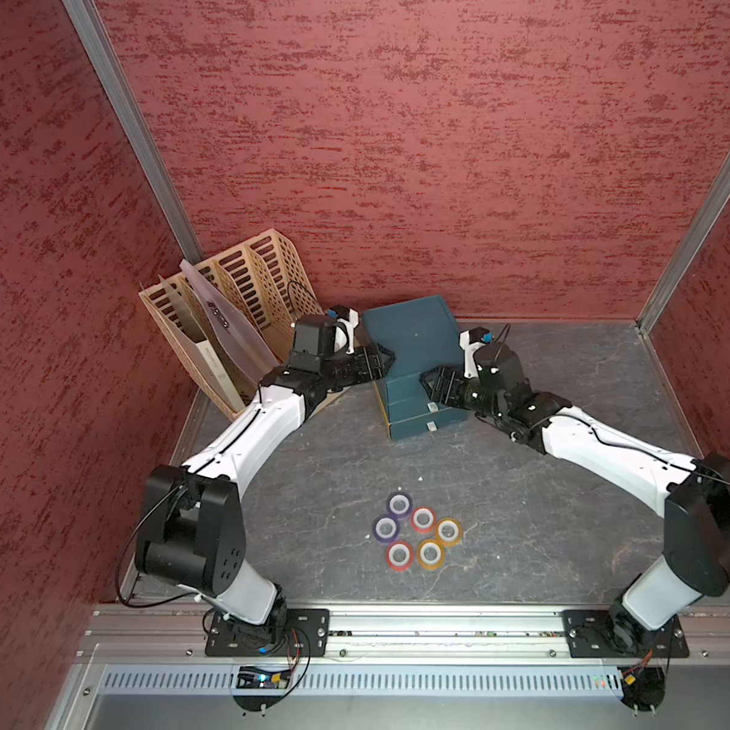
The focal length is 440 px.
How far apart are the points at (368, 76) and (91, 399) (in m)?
0.75
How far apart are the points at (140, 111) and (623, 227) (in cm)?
105.1
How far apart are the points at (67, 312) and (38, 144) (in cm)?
25.0
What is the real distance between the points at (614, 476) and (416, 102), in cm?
73.1
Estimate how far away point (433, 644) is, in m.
0.75
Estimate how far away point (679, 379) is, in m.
1.14
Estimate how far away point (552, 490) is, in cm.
92.9
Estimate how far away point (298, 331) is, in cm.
67.2
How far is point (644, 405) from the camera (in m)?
1.06
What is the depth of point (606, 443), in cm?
54.5
